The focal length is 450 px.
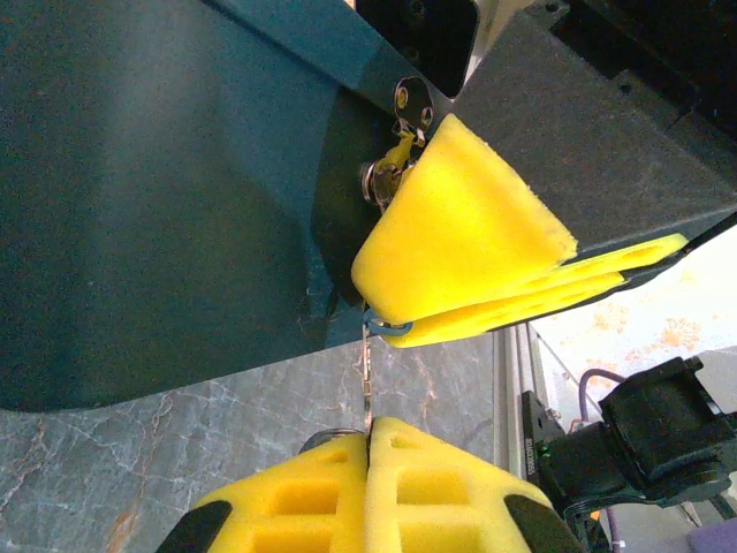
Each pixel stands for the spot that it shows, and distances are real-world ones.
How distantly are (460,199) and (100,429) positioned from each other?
0.451 feet

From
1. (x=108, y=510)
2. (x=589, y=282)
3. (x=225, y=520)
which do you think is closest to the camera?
(x=225, y=520)

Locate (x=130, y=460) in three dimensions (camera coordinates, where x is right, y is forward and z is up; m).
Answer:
(-0.078, 0.150, -0.061)

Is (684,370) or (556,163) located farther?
(684,370)

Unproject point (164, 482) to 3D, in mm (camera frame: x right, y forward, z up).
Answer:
(-68, 154, -70)

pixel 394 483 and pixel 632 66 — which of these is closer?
pixel 394 483

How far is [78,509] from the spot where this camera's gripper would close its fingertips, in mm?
99

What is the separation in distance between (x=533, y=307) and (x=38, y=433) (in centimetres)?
14.9

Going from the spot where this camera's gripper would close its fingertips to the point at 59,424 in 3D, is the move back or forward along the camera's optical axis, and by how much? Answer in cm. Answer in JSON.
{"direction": "forward", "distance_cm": 4.6}

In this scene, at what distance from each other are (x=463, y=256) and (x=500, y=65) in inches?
1.64

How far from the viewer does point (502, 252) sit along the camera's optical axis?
0.085 m

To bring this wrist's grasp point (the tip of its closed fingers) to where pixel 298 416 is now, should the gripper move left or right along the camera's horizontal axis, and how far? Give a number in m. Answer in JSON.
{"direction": "left", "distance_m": 0.032}

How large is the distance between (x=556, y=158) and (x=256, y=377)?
0.168 metres

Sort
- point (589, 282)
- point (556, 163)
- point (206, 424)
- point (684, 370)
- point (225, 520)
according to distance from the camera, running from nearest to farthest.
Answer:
point (225, 520)
point (556, 163)
point (589, 282)
point (206, 424)
point (684, 370)

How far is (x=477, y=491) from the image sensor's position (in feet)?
0.214

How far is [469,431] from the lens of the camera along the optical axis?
344 mm

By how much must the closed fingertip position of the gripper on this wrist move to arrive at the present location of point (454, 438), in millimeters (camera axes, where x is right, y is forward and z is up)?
(64, 228, -80)

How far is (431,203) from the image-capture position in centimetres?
9.0

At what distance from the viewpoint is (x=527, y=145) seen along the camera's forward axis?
0.288 ft

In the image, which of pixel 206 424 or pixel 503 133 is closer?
pixel 503 133

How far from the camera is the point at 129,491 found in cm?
14.4

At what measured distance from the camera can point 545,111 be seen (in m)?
0.090

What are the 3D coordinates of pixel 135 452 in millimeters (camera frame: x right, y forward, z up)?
(-77, 152, -59)

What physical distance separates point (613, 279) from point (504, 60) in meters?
0.058

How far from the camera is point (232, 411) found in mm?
191

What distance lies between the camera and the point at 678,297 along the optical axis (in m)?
0.599
